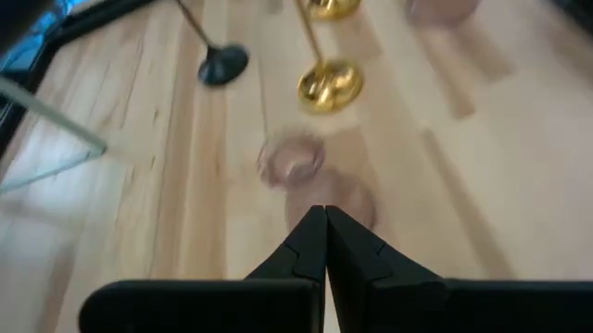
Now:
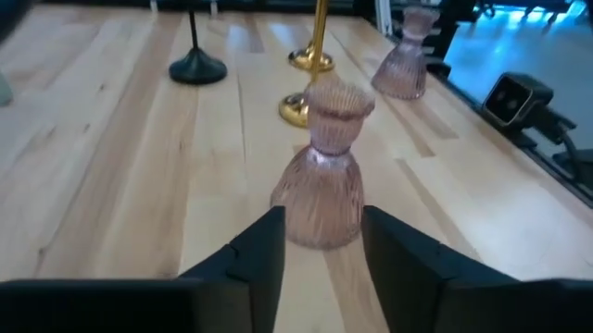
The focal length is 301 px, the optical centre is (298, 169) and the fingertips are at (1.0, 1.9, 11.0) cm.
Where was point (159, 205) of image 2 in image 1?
[208, 236]
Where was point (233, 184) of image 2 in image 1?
[259, 201]
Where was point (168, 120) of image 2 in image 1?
[205, 138]
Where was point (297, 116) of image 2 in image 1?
[314, 103]
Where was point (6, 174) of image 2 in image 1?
[116, 221]
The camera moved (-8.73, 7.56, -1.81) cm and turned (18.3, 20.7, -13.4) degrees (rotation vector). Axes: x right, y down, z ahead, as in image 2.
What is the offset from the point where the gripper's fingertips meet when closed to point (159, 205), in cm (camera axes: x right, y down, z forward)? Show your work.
Match in image 1: (208, 236)
Lens distortion: small
Without the rotation = (208, 236) rotated by (-18.3, -20.7, 13.4) degrees = (9, 331)
Parallax in x = 9 - 159 = -150 px
Pixels from centre = 9 - 298 = -289 px
Depth = (focal length * move right - pixels from centre * move ahead) / parallax = (301 * (-8.73) - (-289) * (-1.81)) / (-150) = (-2627.73 - 523.09) / (-150) = -3150.82 / (-150) = 21.0 cm
Right of the camera = (x - centre x) * depth / focal length = (159 - 298) * 21.0 / 301 = -9.7 cm
Down from the camera = (y - centre y) * depth / focal length = (205 - 169) * 21.0 / 301 = 2.5 cm
Offset = (right, down, depth) - fingertips = (-9.7, 2.5, 21.0) - (1.0, 1.9, 11.0) = (-10.7, 0.6, 10.0) cm
Is that point where the fingertips would close? no
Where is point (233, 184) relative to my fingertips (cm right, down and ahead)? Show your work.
Match in image 1: (259, 201)
Lens distortion: small
Without the rotation = (259, 201) rotated by (-18.3, -20.7, 13.4) degrees = (106, 290)
Parallax in x = 106 - 233 = -127 px
Pixels from centre = 106 - 298 = -192 px
Depth = (focal length * move right - pixels from centre * move ahead) / parallax = (301 * (-8.73) - (-192) * (-1.81)) / (-127) = (-2627.73 - 347.52) / (-127) = -2975.25 / (-127) = 23.4 cm
Right of the camera = (x - centre x) * depth / focal length = (233 - 298) * 23.4 / 301 = -5.1 cm
Down from the camera = (y - centre y) * depth / focal length = (184 - 169) * 23.4 / 301 = 1.2 cm
Offset = (right, down, depth) - fingertips = (-5.1, 1.2, 23.4) - (1.0, 1.9, 11.0) = (-6.1, -0.7, 12.4) cm
Is that point where the fingertips would close? no
